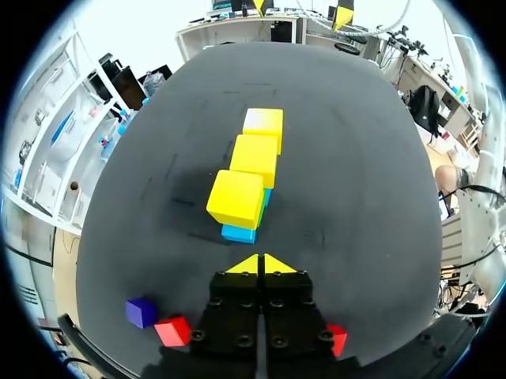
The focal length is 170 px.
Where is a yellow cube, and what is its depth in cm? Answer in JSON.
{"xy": [262, 121], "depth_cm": 12.4}
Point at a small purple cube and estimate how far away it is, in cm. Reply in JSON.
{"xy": [141, 311], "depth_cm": 11.6}
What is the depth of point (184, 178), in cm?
21.3
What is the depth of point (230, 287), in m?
0.070
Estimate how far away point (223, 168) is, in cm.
21.4
